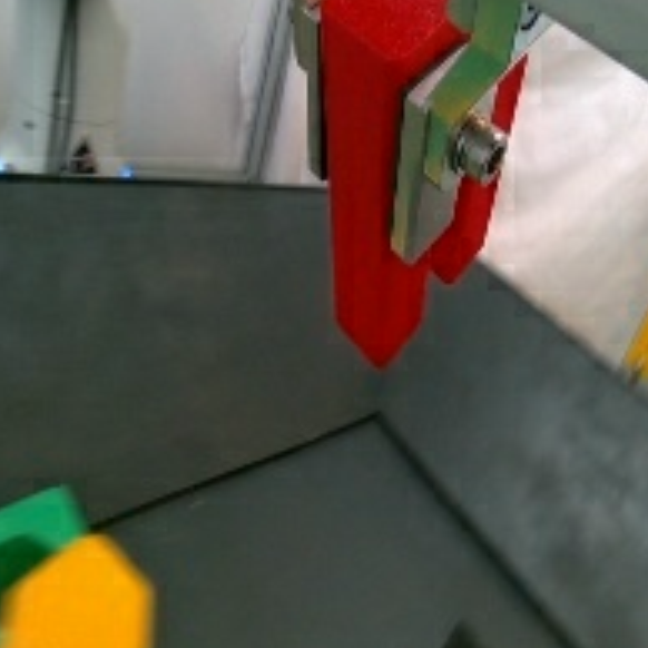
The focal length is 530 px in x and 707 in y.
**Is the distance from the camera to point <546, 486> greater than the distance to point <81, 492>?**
yes

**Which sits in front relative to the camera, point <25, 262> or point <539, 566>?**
point <25, 262>

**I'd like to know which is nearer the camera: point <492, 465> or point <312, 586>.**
point <312, 586>

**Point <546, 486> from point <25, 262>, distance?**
507 millimetres

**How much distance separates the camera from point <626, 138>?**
634 millimetres

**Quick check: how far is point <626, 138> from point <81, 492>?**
668 millimetres

